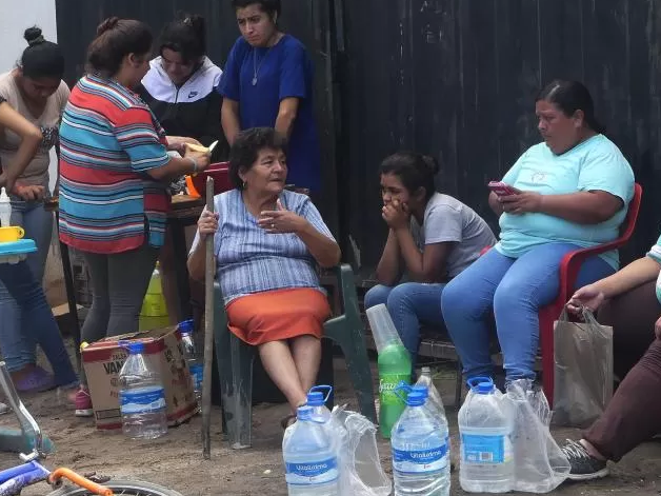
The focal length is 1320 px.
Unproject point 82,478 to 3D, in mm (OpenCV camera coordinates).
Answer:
(-815, 759, 4373)

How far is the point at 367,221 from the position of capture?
7.23 metres

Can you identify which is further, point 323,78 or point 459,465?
point 323,78

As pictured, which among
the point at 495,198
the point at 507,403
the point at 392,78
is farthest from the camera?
the point at 392,78

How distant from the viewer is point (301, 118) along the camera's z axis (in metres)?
6.85

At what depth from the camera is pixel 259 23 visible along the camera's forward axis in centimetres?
675

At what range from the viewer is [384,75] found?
7.01 metres

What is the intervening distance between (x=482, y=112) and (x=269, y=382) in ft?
5.59

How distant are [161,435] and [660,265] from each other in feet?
7.70

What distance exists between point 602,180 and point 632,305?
1.84 ft

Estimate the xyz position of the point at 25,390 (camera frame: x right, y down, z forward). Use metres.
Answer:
(-1.61, 0.75, 7.05)

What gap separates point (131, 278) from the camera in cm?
628

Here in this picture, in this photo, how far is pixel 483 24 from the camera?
6.48 metres

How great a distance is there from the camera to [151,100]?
7.27m

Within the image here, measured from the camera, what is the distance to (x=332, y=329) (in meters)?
5.60

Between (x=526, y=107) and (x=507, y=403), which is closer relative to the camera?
(x=507, y=403)

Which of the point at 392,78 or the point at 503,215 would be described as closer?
the point at 503,215

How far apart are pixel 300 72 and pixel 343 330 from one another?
1714 mm

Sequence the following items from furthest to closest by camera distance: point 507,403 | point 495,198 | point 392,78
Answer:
point 392,78 → point 495,198 → point 507,403

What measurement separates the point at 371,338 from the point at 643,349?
2226 mm

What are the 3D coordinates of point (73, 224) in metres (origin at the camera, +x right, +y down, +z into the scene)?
(-1.20, -0.11, 6.18)

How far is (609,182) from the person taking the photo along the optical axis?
544 centimetres

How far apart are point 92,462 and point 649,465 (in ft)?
7.50
